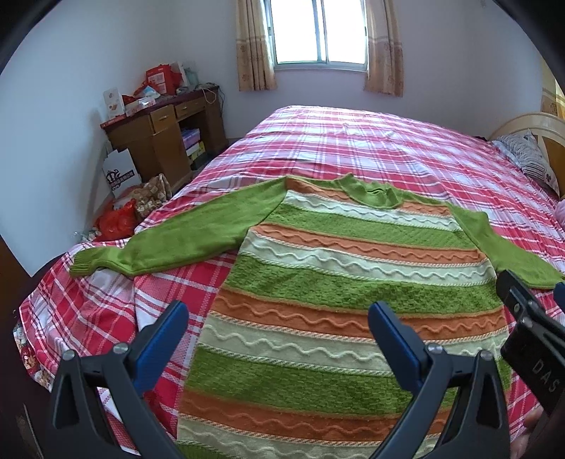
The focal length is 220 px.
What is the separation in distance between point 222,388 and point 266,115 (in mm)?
2444

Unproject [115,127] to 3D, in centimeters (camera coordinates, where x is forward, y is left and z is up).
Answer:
(122.1, 130.5, 92.1)

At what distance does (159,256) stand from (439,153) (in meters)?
0.951

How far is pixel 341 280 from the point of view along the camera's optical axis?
261 mm

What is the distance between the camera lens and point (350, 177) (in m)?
0.429

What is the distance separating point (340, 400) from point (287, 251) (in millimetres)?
205

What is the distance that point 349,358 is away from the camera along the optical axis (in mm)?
192

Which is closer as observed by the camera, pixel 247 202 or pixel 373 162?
pixel 247 202

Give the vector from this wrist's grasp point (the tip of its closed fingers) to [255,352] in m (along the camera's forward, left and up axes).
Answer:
(0.079, 0.021, -0.086)

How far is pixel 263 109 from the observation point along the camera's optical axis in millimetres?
2049

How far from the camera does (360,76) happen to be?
1579 mm

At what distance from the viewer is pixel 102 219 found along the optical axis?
129.7cm

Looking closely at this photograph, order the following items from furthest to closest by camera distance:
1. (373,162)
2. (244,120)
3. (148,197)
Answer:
(244,120)
(148,197)
(373,162)

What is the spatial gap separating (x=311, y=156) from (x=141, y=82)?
219.5 cm

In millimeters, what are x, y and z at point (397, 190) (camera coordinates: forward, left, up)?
(407, -265, 109)

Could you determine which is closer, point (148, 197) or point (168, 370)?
point (168, 370)

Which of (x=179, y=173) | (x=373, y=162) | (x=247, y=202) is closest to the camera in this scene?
(x=247, y=202)

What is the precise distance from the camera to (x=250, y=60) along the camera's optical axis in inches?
62.65

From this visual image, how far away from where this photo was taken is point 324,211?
363mm

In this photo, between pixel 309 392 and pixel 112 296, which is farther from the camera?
pixel 112 296

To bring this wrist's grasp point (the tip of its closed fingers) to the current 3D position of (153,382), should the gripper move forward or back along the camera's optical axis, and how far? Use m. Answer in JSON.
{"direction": "back", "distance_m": 0.065}

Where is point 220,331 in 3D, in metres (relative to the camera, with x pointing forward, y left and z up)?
(0.226, 0.063, -0.104)

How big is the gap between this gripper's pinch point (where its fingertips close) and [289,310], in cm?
11.7

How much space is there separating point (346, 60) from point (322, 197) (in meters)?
2.183

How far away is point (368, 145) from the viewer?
24.53 inches

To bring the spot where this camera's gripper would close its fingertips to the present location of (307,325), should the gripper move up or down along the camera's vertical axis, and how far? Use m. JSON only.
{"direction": "down", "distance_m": 0.060}

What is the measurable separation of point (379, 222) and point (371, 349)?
0.222 meters
